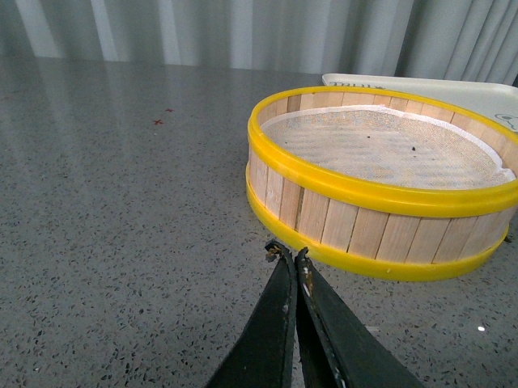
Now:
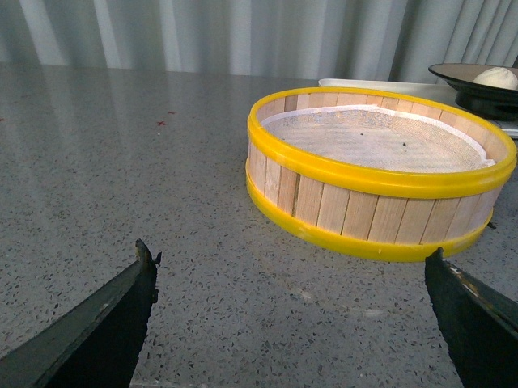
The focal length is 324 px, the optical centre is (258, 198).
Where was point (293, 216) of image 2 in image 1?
[296, 230]
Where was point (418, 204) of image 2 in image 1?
[431, 222]
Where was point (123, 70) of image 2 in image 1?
[120, 63]
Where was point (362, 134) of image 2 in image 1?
[368, 137]
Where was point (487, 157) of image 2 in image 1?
[503, 165]
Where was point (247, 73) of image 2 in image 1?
[248, 66]
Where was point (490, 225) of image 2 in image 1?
[506, 239]
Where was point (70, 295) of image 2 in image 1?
[55, 320]
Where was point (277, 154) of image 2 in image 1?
[279, 165]
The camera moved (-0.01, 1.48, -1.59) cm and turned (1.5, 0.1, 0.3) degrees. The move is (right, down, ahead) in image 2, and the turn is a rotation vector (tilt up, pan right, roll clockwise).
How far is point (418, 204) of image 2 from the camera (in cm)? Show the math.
In image 1: (431, 222)
Lens distortion: small
Without the rotation = (431, 222) rotated by (-1.5, -0.1, -0.3) degrees = (431, 230)
Parallax in y = 230 - 204 = 26 px
Pixels from centre = 230 - 198 = 32 px
Depth = (focal length * move down - pixels from centre * move ahead) / parallax = (324 * 1.48 - 32 * (-1.59)) / 26 = (479.52 - (-50.88)) / 26 = 530.4 / 26 = 20.4 cm
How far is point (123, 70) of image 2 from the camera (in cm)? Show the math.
In image 1: (120, 63)
Lens distortion: small
Without the rotation = (120, 63) rotated by (-1.5, -0.1, -0.3) degrees = (120, 73)
Parallax in x = 120 - 123 = -3 px, too small to triangulate
Depth ≈ 72.3 cm
